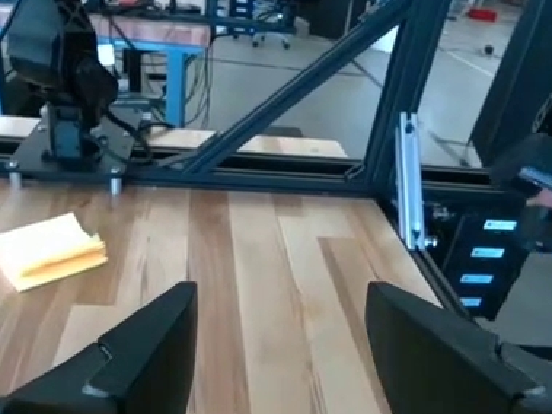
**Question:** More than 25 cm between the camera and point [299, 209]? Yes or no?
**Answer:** Yes

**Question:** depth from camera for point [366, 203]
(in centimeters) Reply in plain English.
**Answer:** About 58.8 cm from the camera.

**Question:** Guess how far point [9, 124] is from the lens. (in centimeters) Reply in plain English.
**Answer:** Depth: 62.3 cm.

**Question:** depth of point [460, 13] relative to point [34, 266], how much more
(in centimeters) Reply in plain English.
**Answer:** 445.5 cm, approximately.

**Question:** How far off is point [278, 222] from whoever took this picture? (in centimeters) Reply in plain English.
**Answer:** Around 52.0 cm.

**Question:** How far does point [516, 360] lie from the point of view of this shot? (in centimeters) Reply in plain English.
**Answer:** The camera is 7.0 cm from point [516, 360].

